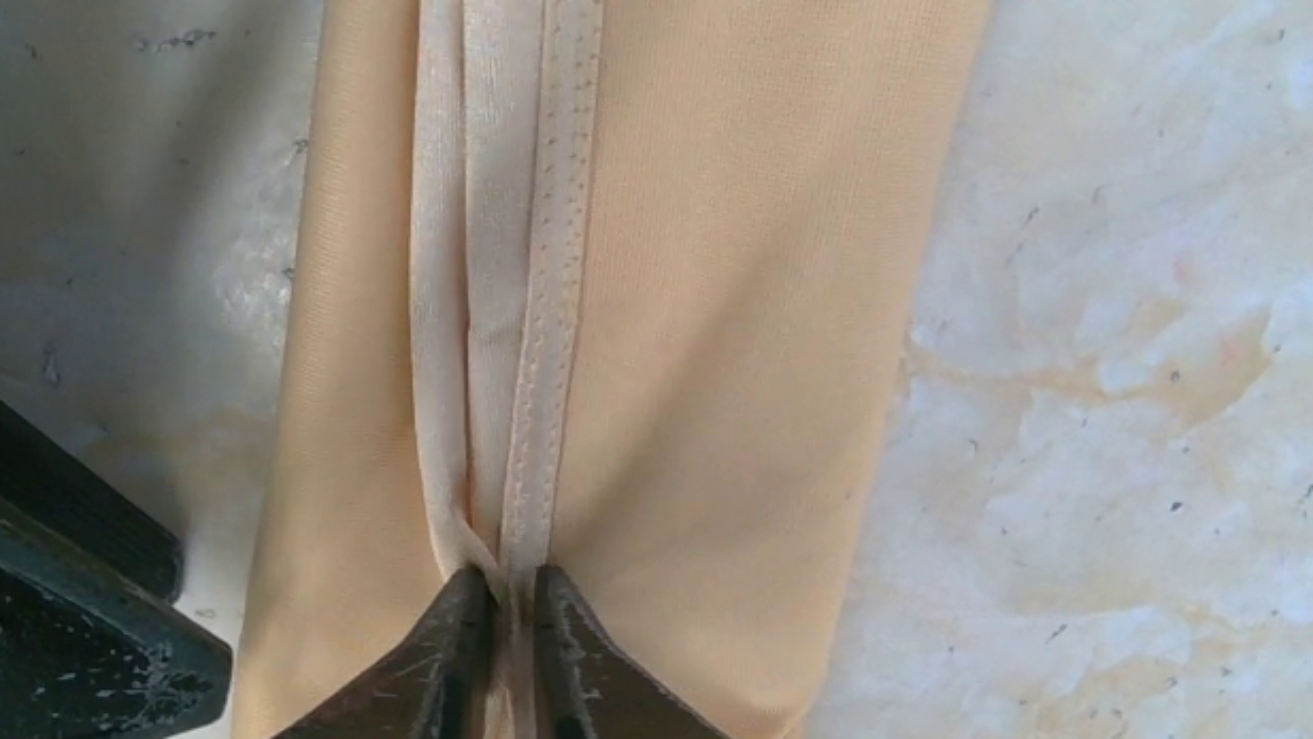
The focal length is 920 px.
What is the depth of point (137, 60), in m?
0.123
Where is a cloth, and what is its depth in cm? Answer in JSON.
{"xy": [637, 120], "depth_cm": 12.7}
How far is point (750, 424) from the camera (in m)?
0.141
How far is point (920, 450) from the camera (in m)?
0.151
